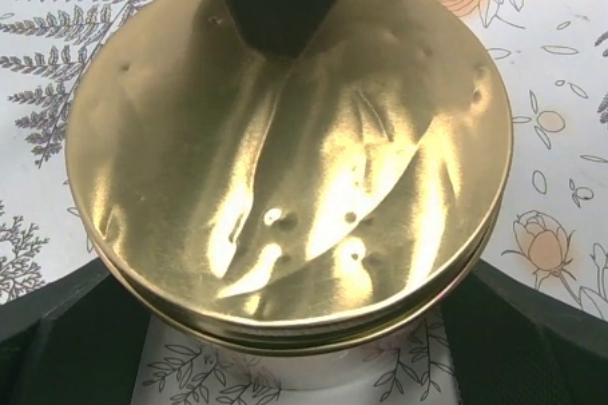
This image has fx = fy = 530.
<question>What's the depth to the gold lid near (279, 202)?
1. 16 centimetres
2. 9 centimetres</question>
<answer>2</answer>
